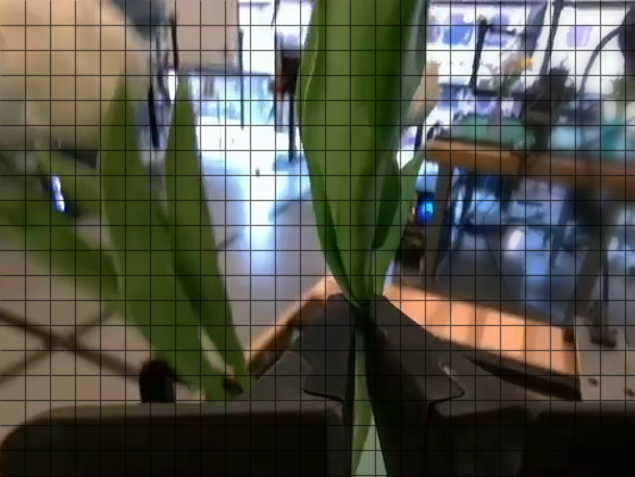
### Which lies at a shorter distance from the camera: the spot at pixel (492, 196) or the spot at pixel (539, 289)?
The spot at pixel (539, 289) is in front.

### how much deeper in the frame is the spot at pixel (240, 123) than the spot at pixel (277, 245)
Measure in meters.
Approximately 1.62 m.

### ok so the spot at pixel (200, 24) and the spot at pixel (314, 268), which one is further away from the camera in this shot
The spot at pixel (200, 24), it's more distant.

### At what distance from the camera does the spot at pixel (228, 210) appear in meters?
About 3.27 m from the camera.

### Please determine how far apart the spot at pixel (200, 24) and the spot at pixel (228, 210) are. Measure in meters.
Roughly 1.93 m.

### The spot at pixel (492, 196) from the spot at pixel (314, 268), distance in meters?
Around 1.44 m, point to point.

